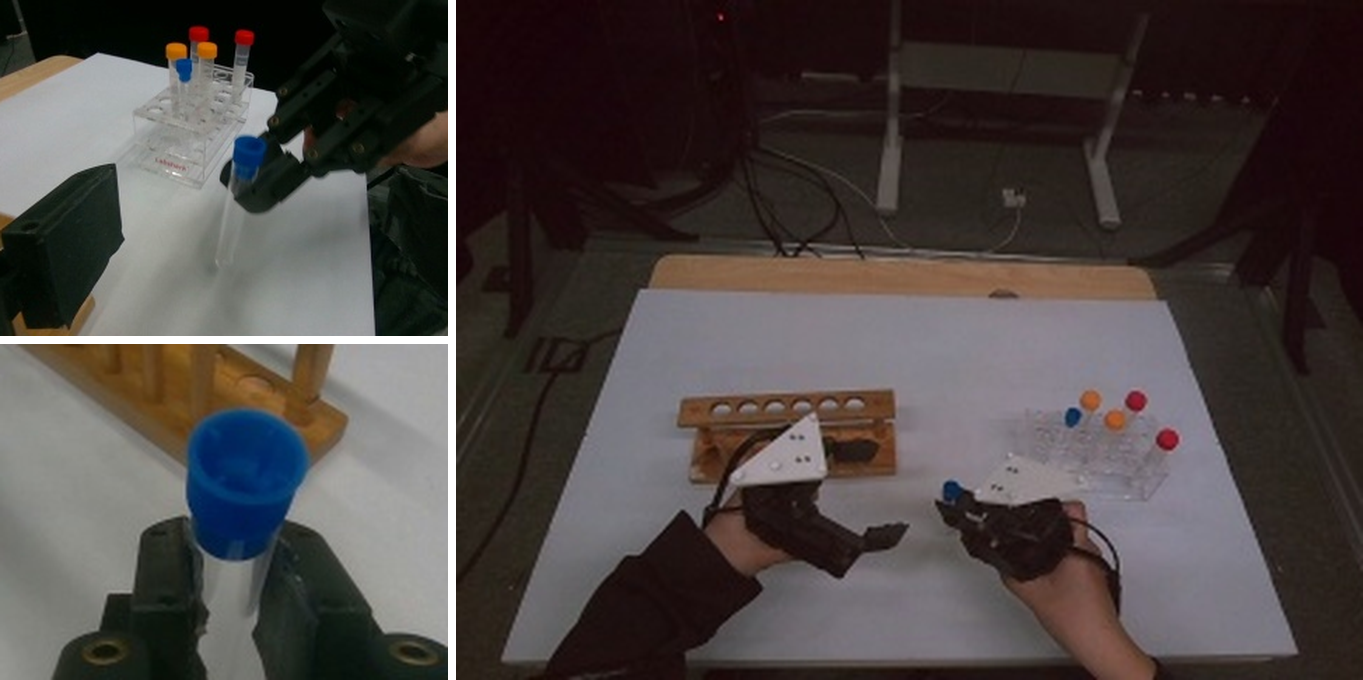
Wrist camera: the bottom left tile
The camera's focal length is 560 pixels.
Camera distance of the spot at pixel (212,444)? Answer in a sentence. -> The spot at pixel (212,444) appears at a camera distance of 6.8 cm.
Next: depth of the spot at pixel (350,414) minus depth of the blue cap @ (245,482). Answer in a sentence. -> The spot at pixel (350,414) is more remote from the camera than the blue cap @ (245,482) by 21.9 cm.
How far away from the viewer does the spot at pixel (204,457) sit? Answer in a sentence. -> From where the picture was taken, the spot at pixel (204,457) is about 6.9 cm away.
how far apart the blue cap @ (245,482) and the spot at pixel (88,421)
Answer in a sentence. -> The real-world distance between the blue cap @ (245,482) and the spot at pixel (88,421) is approximately 21.7 cm.
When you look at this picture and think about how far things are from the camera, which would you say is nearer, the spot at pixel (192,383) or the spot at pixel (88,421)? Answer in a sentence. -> Between the spot at pixel (192,383) and the spot at pixel (88,421), the one more in the foreground is the spot at pixel (192,383).
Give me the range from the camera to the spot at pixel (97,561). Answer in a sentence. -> From the viewpoint of this photo, the spot at pixel (97,561) is 22.5 cm away.
